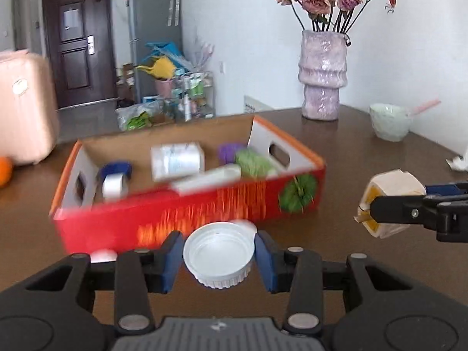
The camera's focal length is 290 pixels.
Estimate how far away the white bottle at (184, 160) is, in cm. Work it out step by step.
Physical span ≈ 8.3 cm
Opposite edges: (151, 164), (204, 158)
Span in pixels = sqrt((204 - 151)^2 + (164 - 158)^2) = 53 px
Distance from the camera = focal length * physical span / span in pixels = 290 * 8.3 / 53 = 45.4 cm
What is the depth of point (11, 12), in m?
2.303
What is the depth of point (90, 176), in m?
0.429
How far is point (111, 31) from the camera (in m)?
4.005
